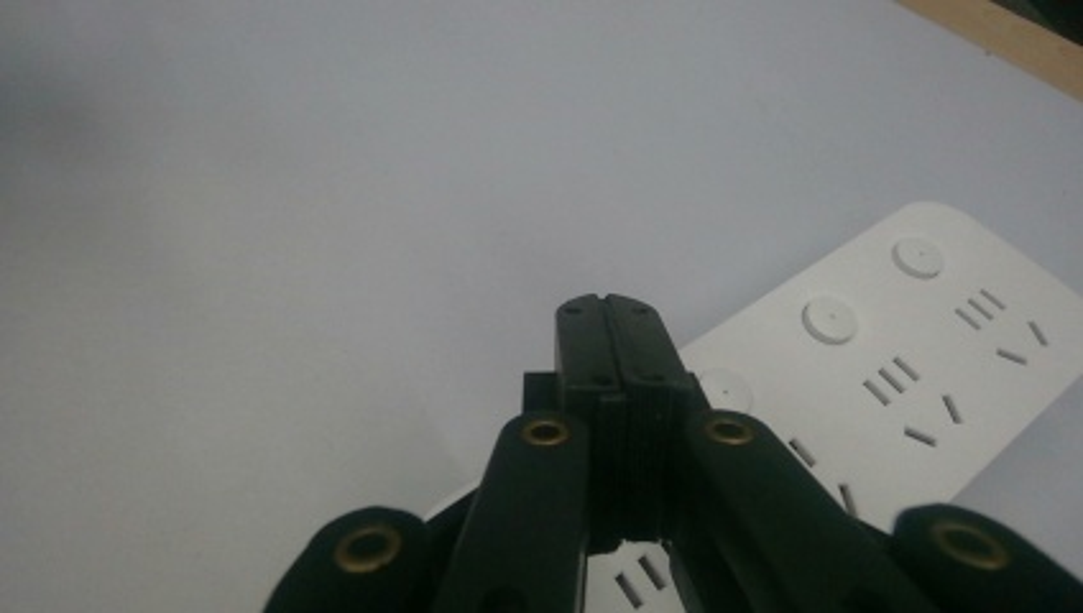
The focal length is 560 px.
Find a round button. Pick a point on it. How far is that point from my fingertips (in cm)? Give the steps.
Where the fingertips would meet: at (584, 338), depth ~ 11.2 cm
Round button: at (828, 317), depth ~ 15.5 cm
Forward = object depth - fingertip depth = 15.5 - 11.2 = 4.3 cm
Right of the fingertips ~ 7.2 cm
Down from the fingertips ~ -0.3 cm
Total distance = sqrt(forward**2 + right**2 + down**2) = sqrt(4.3**2 + 7.2**2 + (-0.3)**2) = 8.4 cm
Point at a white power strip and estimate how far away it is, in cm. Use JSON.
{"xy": [900, 358], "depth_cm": 15.1}
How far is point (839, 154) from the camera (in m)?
0.241
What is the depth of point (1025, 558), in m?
0.050
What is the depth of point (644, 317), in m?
0.092
